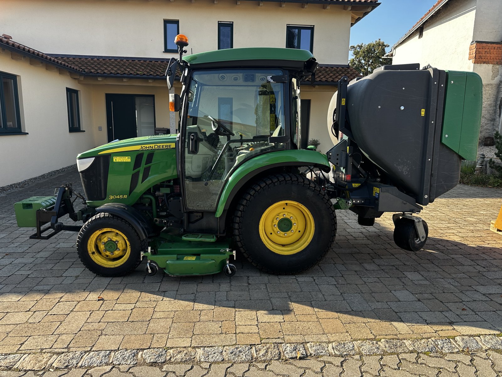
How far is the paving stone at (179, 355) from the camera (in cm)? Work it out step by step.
Endpoints: (166, 355), (195, 354)
Real span ~ 21.1 cm
Span in the image = sqrt((195 - 166)**2 + (355 - 354)**2) = 29 px
Focal length ~ 350 px
Distance = focal length * real span / span in the image = 350 * 21.1 / 29 = 254.7 cm
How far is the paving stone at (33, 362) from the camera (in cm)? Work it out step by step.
Endpoints: (14, 367), (56, 355)
Real span ~ 30.4 cm
Span in the image = sqrt((56 - 14)**2 + (367 - 355)**2) = 44 px
Distance = focal length * real span / span in the image = 350 * 30.4 / 44 = 241.8 cm
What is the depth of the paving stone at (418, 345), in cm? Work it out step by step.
Endpoints: (404, 340), (437, 351)
Real span ~ 26.7 cm
Span in the image = sqrt((437 - 404)**2 + (351 - 340)**2) = 35 px
Distance = focal length * real span / span in the image = 350 * 26.7 / 35 = 267.0 cm
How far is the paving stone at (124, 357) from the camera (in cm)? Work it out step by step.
Endpoints: (113, 357), (137, 357)
Real span ~ 17.6 cm
Span in the image = 137 - 113 = 24 px
Distance = focal length * real span / span in the image = 350 * 17.6 / 24 = 256.7 cm
